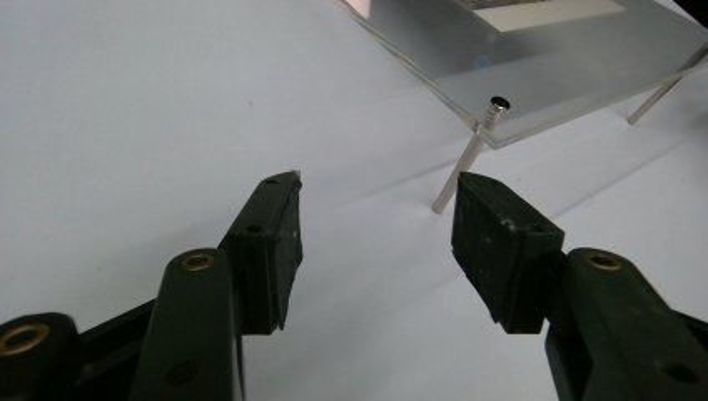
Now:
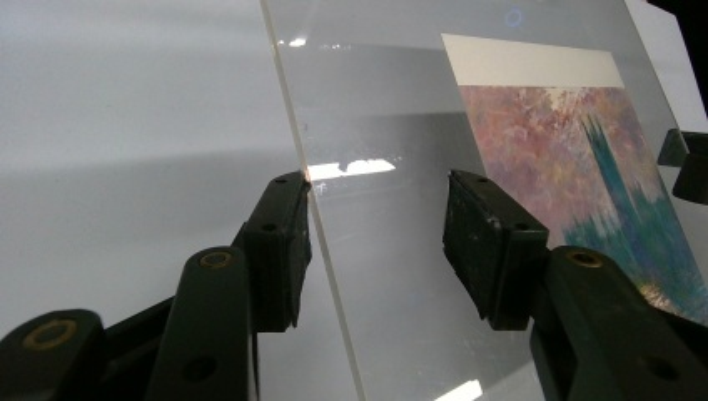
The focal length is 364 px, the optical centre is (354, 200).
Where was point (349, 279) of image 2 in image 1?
[333, 21]
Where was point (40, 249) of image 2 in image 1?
[163, 0]
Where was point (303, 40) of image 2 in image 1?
out of view
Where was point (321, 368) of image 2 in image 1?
[327, 57]
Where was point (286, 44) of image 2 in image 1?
out of view
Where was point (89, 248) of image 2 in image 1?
[184, 0]
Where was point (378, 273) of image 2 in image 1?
[351, 19]
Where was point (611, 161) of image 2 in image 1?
out of view
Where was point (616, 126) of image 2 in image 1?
out of view
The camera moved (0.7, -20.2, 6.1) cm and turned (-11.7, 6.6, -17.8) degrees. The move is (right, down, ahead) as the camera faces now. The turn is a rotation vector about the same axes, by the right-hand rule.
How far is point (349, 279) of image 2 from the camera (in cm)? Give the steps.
In image 1: (333, 21)
Lens distortion: small
Corrected for the turn = (333, 21) rotated by (11.7, -6.6, 17.8) degrees = (362, -88)
Parallax in y = -88 - 279 = -367 px
Pixels from centre = -88 - 200 = -288 px
Depth = (focal length * move down - pixels from centre * move ahead) / parallax = (364 * (-20.2) - (-288) * 6.1) / (-367) = (-7352.8 - (-1756.8)) / (-367) = -5596 / (-367) = 15.2 cm
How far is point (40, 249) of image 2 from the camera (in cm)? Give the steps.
In image 1: (163, 0)
Lens distortion: small
Corrected for the turn = (163, 0) rotated by (11.7, -6.6, 17.8) degrees = (169, -202)
Parallax in y = -202 - 249 = -451 px
Pixels from centre = -202 - 200 = -402 px
Depth = (focal length * move down - pixels from centre * move ahead) / parallax = (364 * (-20.2) - (-402) * 6.1) / (-451) = (-7352.8 - (-2452.2)) / (-451) = -4900.6 / (-451) = 10.9 cm
